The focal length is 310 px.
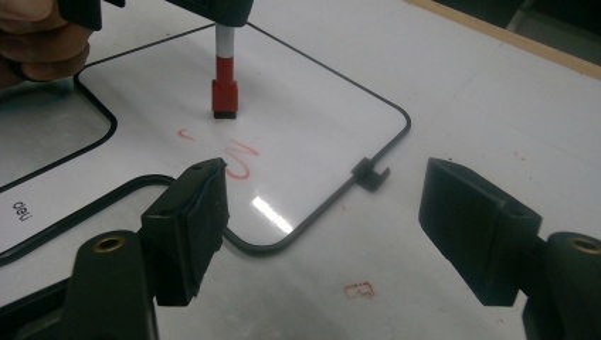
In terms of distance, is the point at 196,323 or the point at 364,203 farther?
the point at 364,203

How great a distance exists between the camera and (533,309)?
62mm

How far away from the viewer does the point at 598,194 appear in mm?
205

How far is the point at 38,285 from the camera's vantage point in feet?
0.430

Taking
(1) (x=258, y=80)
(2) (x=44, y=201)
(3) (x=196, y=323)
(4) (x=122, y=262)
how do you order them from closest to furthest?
(4) (x=122, y=262)
(3) (x=196, y=323)
(2) (x=44, y=201)
(1) (x=258, y=80)

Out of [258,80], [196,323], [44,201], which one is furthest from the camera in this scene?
[258,80]

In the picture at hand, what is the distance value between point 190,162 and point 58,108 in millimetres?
104

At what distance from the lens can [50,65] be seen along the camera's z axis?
172 mm

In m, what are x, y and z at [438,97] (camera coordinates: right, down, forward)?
(0.117, -0.061, 0.259)

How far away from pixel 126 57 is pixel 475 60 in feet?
1.056

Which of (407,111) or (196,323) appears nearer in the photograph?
(196,323)

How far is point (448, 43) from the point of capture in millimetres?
328

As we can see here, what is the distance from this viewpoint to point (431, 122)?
0.771 ft

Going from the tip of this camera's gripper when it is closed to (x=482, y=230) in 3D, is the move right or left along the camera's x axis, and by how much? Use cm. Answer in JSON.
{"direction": "right", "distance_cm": 3.5}

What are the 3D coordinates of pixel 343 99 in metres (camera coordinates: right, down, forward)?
(0.033, -0.053, 0.235)

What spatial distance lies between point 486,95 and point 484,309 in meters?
0.196

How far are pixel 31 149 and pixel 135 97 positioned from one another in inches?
2.60

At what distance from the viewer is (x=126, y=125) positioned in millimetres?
192

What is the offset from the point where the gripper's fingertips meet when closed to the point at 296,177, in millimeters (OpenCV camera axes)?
(-11, -2, 69)

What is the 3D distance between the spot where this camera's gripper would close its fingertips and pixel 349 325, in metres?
0.067

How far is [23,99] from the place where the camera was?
7.95 inches

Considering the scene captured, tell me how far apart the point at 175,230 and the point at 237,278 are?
84mm

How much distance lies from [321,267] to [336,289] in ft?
0.042

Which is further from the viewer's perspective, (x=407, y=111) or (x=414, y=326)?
(x=407, y=111)

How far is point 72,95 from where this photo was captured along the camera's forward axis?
20.9cm

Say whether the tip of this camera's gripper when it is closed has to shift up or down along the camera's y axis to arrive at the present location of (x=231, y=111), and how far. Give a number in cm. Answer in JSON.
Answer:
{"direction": "up", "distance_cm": 4.5}

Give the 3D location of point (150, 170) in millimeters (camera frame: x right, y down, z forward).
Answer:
(-84, 1, 172)
